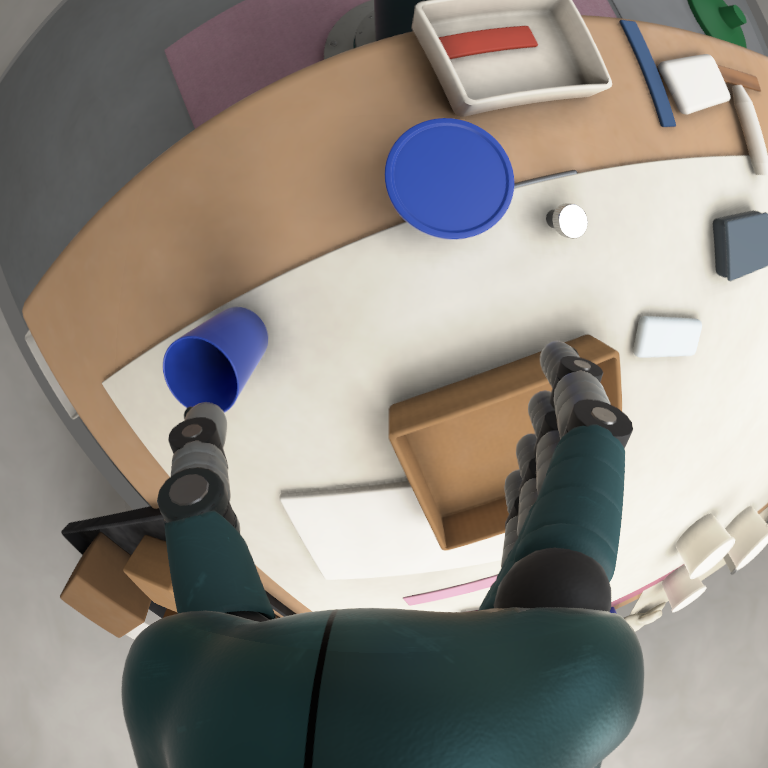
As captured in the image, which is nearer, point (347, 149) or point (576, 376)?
point (576, 376)

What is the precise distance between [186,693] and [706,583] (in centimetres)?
290.9

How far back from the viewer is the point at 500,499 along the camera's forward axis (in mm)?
481

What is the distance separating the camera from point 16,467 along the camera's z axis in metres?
0.972

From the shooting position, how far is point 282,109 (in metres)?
0.268

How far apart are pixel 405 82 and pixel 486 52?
0.320 feet

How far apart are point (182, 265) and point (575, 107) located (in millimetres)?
500

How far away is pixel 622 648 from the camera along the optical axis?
0.081ft

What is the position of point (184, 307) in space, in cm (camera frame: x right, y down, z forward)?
(-25.0, -9.6, 37.2)

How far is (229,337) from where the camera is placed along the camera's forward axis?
0.970ft

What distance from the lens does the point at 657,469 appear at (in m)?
0.509

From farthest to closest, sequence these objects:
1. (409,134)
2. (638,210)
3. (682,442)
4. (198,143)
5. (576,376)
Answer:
(682,442) > (638,210) > (198,143) > (409,134) > (576,376)

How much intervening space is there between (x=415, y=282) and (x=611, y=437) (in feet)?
1.036

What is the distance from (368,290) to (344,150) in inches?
6.15

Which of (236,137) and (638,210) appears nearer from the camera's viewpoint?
(236,137)

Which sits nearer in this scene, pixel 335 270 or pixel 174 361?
pixel 174 361

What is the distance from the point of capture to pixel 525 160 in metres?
0.294

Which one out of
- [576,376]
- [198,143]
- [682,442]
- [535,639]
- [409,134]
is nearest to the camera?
[535,639]

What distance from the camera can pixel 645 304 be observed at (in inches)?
14.15

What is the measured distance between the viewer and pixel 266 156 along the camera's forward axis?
293 millimetres

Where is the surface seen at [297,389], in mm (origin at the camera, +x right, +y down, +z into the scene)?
(-108, 7, 420)

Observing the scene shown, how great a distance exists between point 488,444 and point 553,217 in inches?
11.64

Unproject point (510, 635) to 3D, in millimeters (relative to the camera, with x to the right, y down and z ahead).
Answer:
(14, 28, 29)
